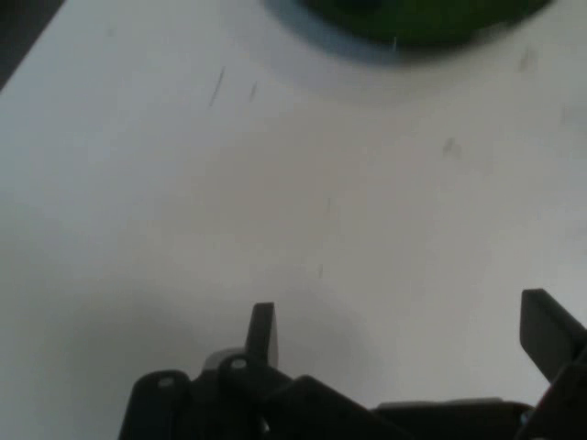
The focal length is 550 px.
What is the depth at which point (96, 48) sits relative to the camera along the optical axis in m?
0.38

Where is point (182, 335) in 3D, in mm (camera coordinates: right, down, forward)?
(-69, 72, 342)

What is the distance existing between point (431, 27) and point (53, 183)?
26.2cm

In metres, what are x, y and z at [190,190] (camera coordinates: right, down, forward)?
(-0.067, -0.019, 0.356)

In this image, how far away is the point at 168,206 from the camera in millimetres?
356

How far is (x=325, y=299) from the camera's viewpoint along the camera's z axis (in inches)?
13.35

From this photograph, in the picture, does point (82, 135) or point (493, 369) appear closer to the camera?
point (493, 369)

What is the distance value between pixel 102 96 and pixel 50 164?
0.06 metres

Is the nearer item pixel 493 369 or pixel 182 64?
pixel 493 369

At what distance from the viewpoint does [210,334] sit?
1.118 ft

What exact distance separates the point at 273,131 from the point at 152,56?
98mm

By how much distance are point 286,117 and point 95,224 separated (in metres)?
0.14

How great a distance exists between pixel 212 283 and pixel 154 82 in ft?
0.46

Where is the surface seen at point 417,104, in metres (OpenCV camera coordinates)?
(0.079, -0.073, 0.355)

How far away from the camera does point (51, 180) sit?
364 millimetres

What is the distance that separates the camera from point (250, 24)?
372mm

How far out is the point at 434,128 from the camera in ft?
1.16

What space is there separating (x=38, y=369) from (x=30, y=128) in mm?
156

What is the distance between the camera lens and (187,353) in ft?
1.11

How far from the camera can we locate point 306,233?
347 mm

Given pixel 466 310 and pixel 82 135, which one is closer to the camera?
pixel 466 310
